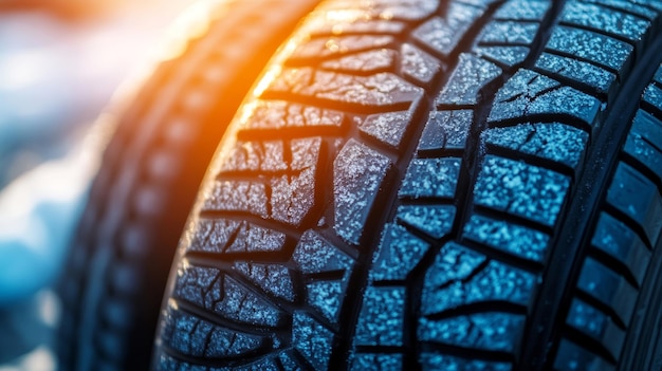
how far behind the tread block at (347,88), depth-wise, is pixel (230,51), in mm? Return JSON.

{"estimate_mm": 112}

Please compare pixel (387,185) and pixel (214,87) and say which is nearer to the camera. Return JSON.

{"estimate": "pixel (387,185)"}

depth of pixel (367,37)
I need it in mm. Return JSON.

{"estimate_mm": 466}

